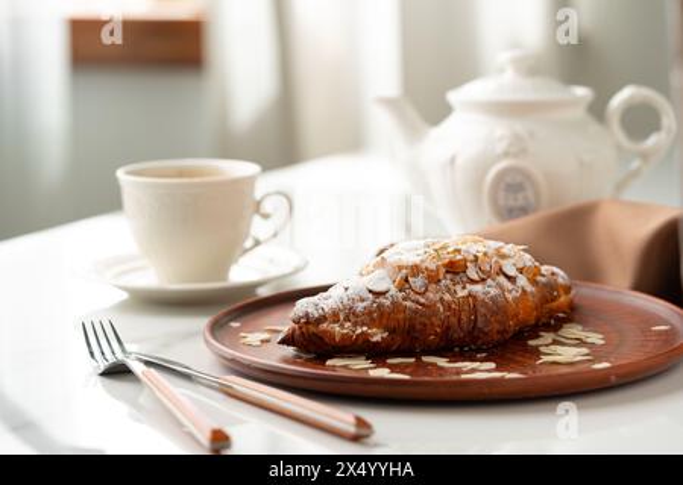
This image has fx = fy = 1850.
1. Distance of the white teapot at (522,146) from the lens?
about 134.4 cm
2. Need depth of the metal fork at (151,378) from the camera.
about 100.4 cm
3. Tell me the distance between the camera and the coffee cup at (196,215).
about 123.8 cm
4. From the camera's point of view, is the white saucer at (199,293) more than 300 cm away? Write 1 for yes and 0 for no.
0
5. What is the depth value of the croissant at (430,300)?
about 103.5 cm
